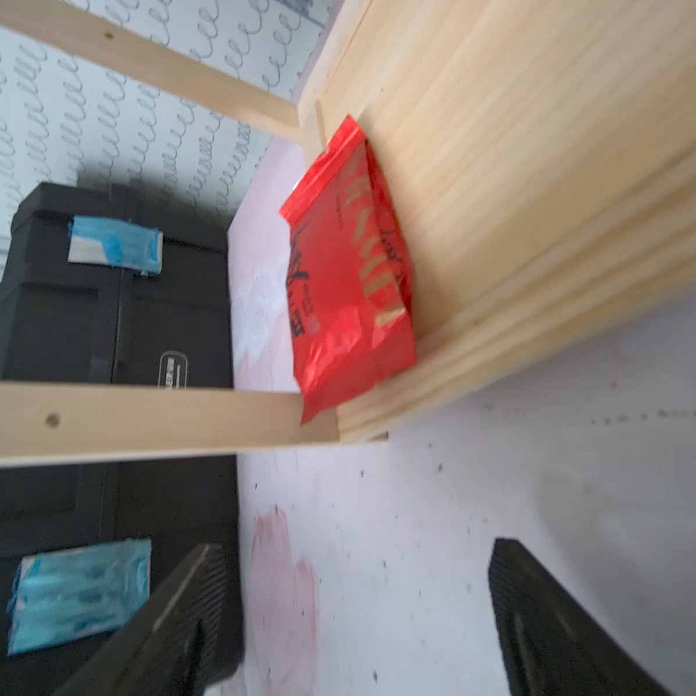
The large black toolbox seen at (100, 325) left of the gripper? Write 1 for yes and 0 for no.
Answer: 1
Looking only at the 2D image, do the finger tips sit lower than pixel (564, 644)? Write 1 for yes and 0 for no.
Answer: 0.
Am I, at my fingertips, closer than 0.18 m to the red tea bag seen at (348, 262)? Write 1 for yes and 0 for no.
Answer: 1
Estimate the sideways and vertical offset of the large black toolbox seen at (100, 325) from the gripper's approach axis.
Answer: It's 206 mm left and 43 mm down.
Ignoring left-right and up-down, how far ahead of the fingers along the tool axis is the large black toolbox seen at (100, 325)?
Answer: Roughly 223 mm ahead of the tips.
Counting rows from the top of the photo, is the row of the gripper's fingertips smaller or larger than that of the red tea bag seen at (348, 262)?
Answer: The row number is larger for the gripper's fingertips.
